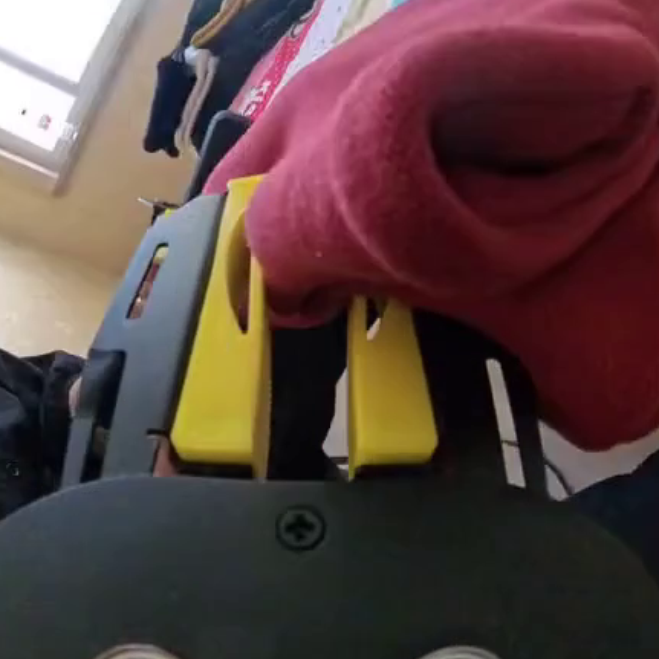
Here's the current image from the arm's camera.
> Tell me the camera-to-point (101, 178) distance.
1.738m
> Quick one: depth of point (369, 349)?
0.079m
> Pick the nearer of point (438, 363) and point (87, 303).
point (438, 363)
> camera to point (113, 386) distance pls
0.074m
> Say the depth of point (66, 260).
1.793m
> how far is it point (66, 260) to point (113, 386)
2.119m
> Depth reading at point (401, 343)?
0.080m
